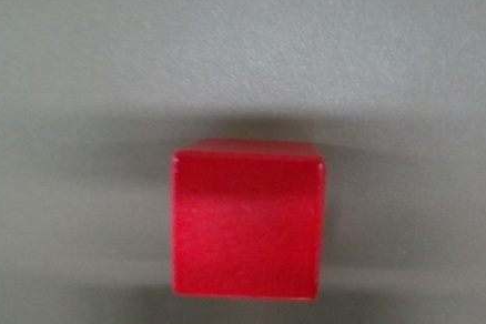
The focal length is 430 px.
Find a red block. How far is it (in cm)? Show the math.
Location: (247, 195)
Edge pixels: (174, 216), (322, 221)
Span in pixels = sqrt((322 - 174)**2 + (221 - 216)**2) = 148 px
Real span ~ 4.8 cm
Depth = focal length * real span / span in pixels = 430 * 4.8 / 148 = 13.9 cm
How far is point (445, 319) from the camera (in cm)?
19.5
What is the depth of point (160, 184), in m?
0.184
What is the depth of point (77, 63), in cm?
17.4
